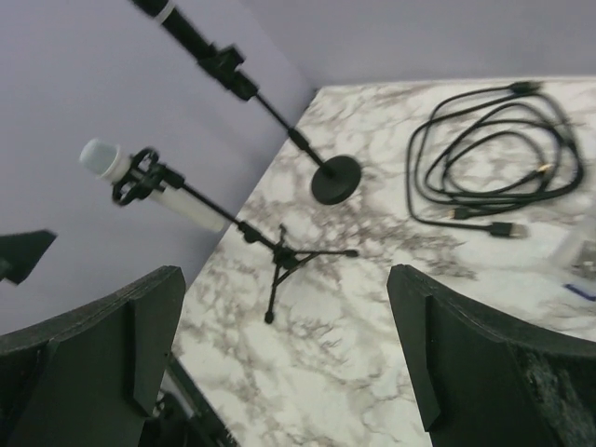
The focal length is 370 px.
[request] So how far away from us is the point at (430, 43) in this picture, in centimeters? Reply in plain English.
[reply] The camera is separated from the point at (430, 43) by 62 cm.
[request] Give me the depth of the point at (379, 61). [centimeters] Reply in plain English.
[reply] The distance from the camera to the point at (379, 61) is 73 cm.
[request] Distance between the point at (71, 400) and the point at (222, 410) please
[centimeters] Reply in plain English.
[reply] Going straight from the point at (71, 400) to the point at (222, 410) covers 60 cm.
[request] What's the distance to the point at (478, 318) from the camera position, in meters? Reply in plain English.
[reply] Measured from the camera, the point at (478, 318) is 0.09 m away.
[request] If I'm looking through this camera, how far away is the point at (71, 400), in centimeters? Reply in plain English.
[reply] The point at (71, 400) is at a depth of 8 cm.
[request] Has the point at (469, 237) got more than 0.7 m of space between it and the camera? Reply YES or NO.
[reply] NO
